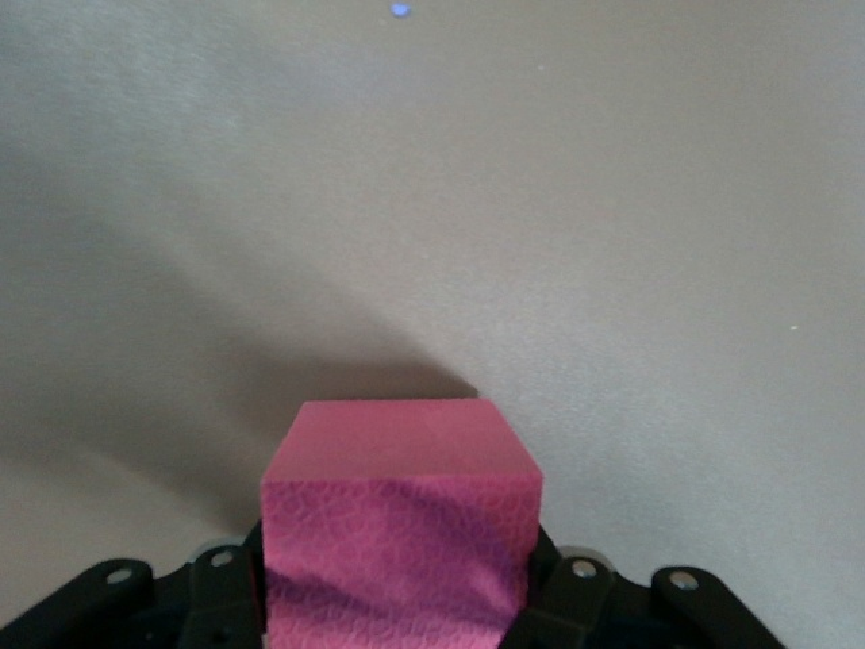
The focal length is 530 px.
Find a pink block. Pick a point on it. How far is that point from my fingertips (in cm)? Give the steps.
Where the fingertips would meet: pixel (403, 528), depth: about 16.4 cm
Pink block: pixel (400, 506), depth: about 10.7 cm
Forward = object depth - fingertip depth = 10.7 - 16.4 = -5.7 cm
Right of the fingertips: about 0.3 cm
Down from the fingertips: about -2.6 cm
Total distance = sqrt(forward^2 + right^2 + down^2) = sqrt((-5.7)^2 + 0.3^2 + (-2.6)^2) = 6.3 cm
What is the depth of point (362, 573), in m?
0.108
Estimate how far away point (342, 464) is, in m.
0.112
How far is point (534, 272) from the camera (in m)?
0.171
